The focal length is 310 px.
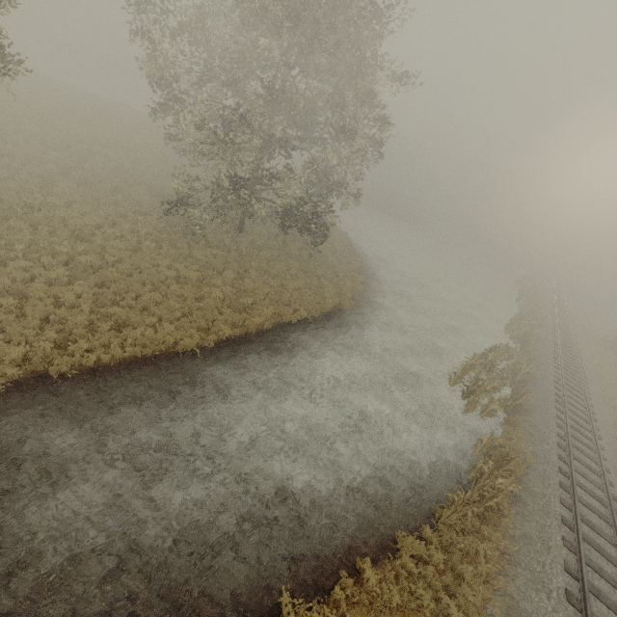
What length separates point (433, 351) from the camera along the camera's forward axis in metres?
20.2

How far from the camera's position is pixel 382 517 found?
969 cm

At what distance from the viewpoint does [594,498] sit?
13008mm

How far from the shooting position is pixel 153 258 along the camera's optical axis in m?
15.2

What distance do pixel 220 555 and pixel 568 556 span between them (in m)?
11.3

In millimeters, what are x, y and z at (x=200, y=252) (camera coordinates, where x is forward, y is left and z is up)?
(18094, 6361, 3308)

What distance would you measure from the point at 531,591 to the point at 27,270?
2034cm

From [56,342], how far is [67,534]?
6.02 m

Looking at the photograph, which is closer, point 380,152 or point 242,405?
point 242,405

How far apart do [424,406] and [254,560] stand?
10.4 m

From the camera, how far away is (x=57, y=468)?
7613 mm

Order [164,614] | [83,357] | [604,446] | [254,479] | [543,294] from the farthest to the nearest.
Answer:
[543,294]
[604,446]
[83,357]
[254,479]
[164,614]

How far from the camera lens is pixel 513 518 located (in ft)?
35.8

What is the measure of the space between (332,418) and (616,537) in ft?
37.6

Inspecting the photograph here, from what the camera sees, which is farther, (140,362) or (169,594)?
(140,362)

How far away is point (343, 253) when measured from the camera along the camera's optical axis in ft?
91.5

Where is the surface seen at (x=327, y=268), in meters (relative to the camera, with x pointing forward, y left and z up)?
(23.86, -1.45, 3.09)

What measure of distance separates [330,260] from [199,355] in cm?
1503

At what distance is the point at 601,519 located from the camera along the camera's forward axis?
40.0ft

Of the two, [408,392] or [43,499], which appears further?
[408,392]

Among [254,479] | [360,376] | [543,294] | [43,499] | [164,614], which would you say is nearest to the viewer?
[164,614]

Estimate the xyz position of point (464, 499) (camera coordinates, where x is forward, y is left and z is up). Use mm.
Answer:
(9570, -4830, -5937)
